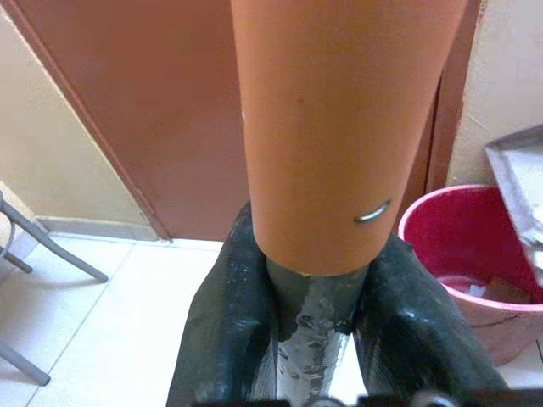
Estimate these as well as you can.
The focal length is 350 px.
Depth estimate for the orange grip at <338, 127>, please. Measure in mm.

about 52mm

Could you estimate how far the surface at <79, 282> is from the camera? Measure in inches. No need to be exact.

about 41in

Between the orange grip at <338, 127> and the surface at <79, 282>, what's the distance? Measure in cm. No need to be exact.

about 120cm

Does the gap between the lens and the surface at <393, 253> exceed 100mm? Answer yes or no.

no

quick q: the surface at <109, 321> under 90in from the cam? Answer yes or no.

yes

